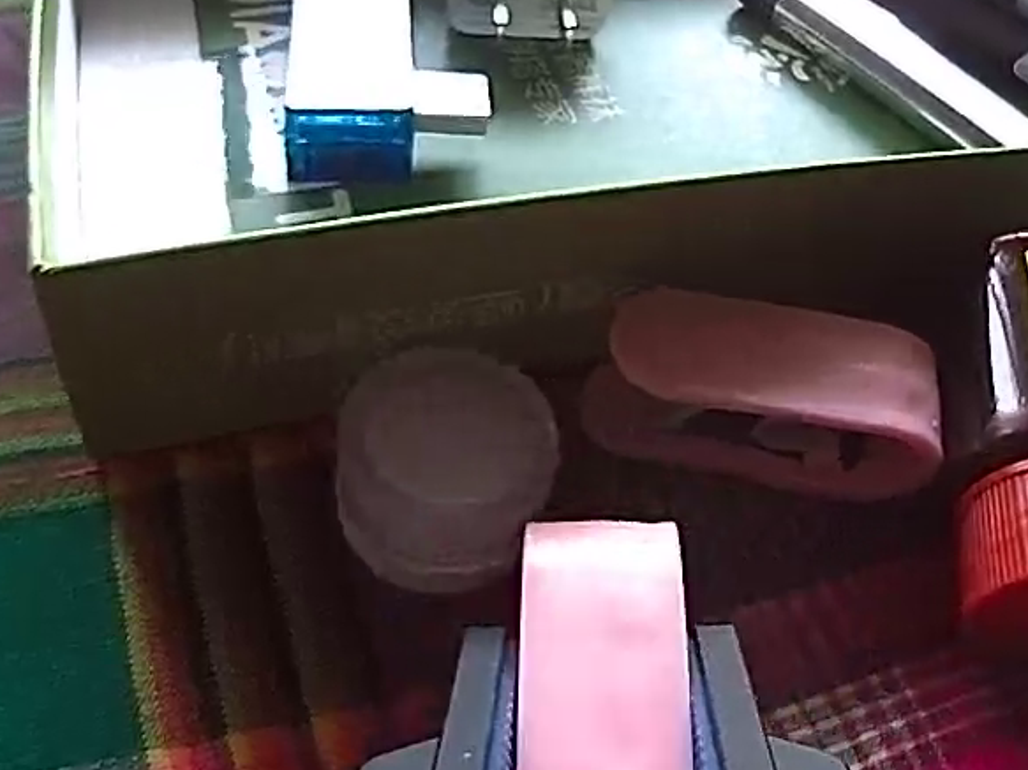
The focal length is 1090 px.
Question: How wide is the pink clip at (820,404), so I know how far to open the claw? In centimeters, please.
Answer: 2.5

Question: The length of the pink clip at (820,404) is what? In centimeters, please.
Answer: 4.5

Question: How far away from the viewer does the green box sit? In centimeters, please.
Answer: 12.3

